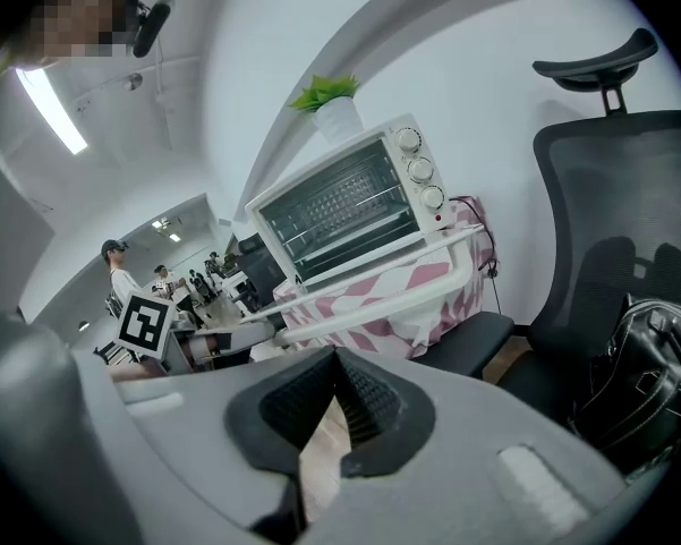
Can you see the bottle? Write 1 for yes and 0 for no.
0

From this vantage point, how far off is the point at (452, 348)?
22.9 cm.

distance camera the point at (249, 230)
234.9 cm.

Where in the image do you see a handle, and how far from the camera (in cm)?
(417, 295), 17.0 cm

